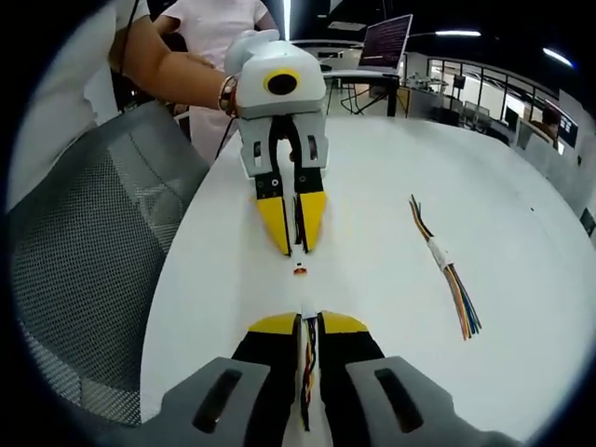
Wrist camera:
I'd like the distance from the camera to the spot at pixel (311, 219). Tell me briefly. Roughly 0.160 meters from the viewpoint.
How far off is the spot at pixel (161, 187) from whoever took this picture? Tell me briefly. The camera is 0.229 meters from the spot at pixel (161, 187).
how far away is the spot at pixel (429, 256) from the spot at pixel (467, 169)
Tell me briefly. My estimate is 0.282 meters.
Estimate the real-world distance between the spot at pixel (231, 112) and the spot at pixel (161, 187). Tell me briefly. Roughly 0.147 meters in a straight line.
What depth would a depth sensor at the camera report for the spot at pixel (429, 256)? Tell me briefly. Roughly 0.151 meters.
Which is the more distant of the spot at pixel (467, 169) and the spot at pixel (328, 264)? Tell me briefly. The spot at pixel (467, 169) sits farther back.
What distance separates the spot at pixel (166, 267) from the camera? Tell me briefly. 0.161 meters or so.
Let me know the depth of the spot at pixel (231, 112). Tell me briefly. Maybe 0.207 meters.
